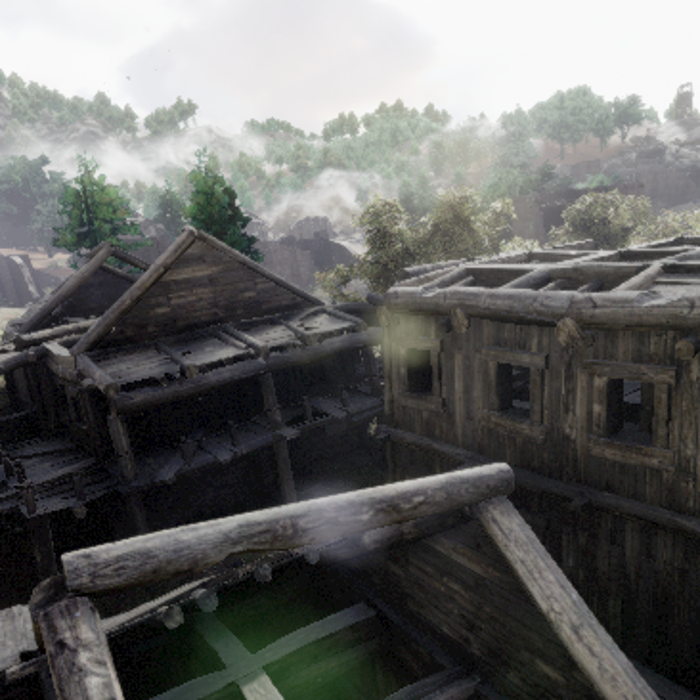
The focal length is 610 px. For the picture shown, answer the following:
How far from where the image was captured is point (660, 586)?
8222 millimetres

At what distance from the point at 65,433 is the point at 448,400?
1532 cm

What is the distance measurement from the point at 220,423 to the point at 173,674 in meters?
10.4

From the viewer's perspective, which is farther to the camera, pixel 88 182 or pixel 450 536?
pixel 88 182

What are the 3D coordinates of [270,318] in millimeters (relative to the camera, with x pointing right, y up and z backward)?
(-2681, 971, -21385)

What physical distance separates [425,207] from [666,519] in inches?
2617

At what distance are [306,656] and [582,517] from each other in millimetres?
4721

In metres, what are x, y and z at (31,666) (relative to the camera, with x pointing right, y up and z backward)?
(-4.11, -4.12, -7.67)

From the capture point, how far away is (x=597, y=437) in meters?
8.76

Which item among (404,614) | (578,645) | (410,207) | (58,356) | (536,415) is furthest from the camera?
(410,207)

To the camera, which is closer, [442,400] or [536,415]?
[536,415]

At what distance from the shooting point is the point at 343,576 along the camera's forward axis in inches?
405

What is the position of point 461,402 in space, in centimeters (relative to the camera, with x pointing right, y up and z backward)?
(208, -101, -1114)

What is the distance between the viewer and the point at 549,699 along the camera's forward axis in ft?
21.8

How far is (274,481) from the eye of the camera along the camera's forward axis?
2136cm

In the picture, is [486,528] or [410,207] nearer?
[486,528]

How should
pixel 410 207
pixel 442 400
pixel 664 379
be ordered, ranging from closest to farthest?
pixel 664 379 < pixel 442 400 < pixel 410 207

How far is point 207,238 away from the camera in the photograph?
20.0 metres

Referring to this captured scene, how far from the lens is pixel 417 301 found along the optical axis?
38.1 feet

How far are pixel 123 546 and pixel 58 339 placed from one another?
1830cm

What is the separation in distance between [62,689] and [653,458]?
289 inches

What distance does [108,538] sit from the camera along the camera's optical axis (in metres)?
19.0

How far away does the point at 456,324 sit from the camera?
10878 mm
